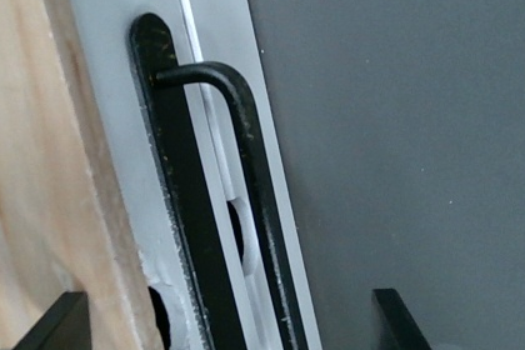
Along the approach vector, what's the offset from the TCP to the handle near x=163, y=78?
1.4 centimetres
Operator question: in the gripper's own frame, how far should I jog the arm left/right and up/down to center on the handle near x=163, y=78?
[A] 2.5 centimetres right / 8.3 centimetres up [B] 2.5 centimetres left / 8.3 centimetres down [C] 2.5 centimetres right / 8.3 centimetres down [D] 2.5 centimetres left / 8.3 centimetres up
[D] 2.5 centimetres left / 8.3 centimetres up
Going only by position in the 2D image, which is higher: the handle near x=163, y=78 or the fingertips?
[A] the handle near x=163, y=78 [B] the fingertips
[A] the handle near x=163, y=78
